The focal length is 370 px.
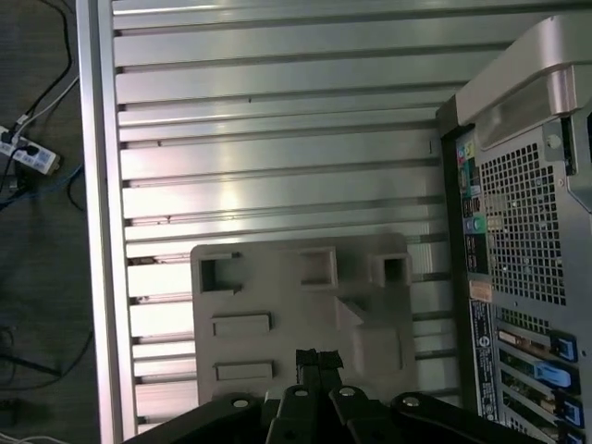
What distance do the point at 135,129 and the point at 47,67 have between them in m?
1.172

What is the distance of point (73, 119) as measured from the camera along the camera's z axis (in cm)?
121.2

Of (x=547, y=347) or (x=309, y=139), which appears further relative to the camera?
(x=309, y=139)

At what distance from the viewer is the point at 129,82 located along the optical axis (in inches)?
14.79

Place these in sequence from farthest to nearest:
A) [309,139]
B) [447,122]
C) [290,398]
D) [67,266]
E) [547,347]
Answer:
[67,266] → [309,139] → [447,122] → [547,347] → [290,398]

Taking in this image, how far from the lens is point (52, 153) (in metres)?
1.177

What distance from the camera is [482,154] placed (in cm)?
31.6

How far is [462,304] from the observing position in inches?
14.07

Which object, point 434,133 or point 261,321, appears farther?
point 434,133

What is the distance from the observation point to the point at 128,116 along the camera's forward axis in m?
0.375

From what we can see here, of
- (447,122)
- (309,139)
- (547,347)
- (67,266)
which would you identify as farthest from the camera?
(67,266)

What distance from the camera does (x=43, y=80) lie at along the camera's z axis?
1.224 m

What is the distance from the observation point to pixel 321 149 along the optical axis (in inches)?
14.85

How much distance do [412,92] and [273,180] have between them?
0.566 feet

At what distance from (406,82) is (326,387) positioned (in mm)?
342

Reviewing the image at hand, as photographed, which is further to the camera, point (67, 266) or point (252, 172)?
point (67, 266)

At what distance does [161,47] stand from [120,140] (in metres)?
0.105

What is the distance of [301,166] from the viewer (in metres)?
0.376

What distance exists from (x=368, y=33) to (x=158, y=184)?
26.9cm

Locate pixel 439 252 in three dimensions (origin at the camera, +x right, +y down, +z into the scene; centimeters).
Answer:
(15.0, 2.5, 37.6)

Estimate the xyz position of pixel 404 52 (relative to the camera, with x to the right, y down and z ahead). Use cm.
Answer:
(11.7, -18.6, 38.6)

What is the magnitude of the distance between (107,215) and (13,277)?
108.9 cm

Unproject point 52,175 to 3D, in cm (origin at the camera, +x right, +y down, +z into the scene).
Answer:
(-79.8, -17.2, 119.5)
